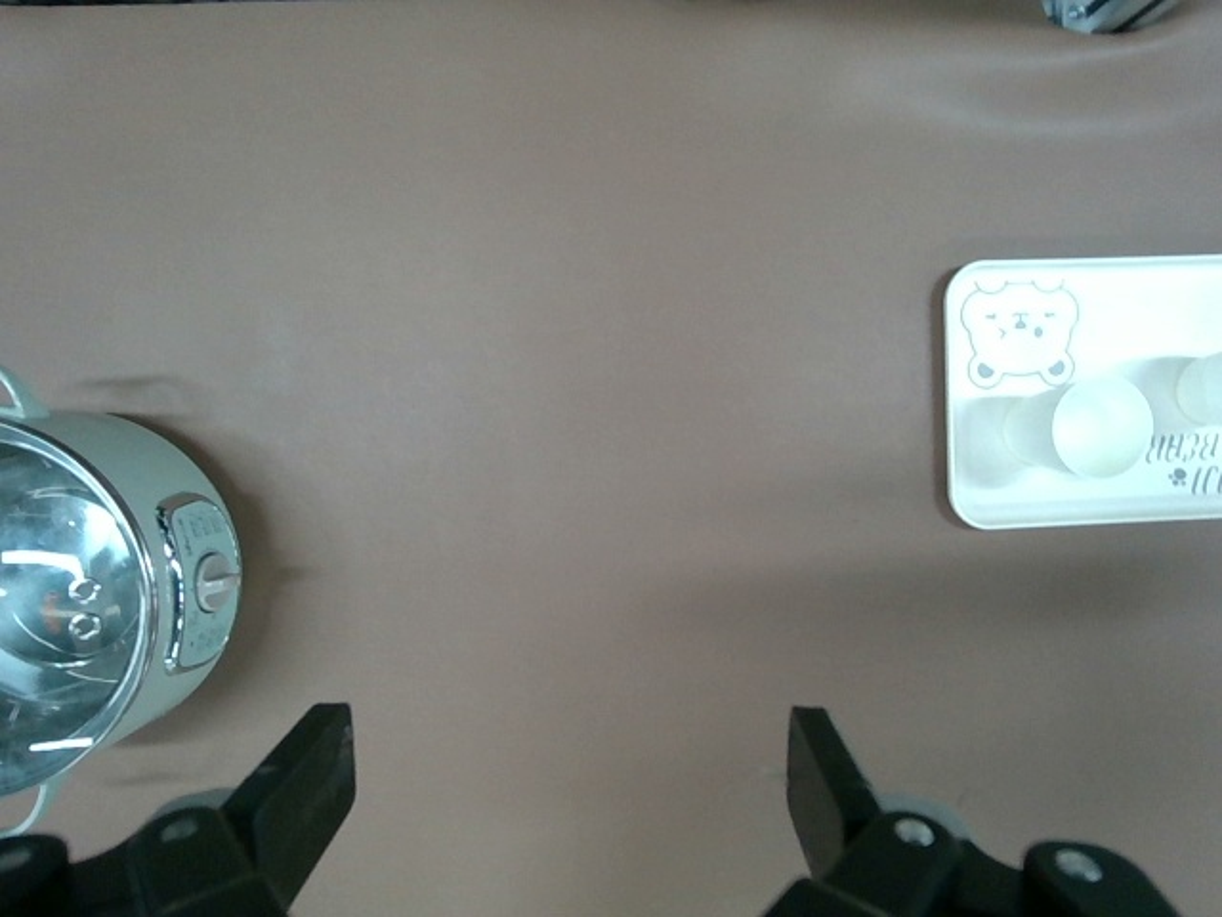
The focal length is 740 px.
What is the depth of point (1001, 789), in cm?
63.0
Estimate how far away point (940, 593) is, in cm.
62.2
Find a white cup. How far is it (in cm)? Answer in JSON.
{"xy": [1089, 428], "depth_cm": 53.0}
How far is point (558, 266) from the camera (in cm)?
59.5
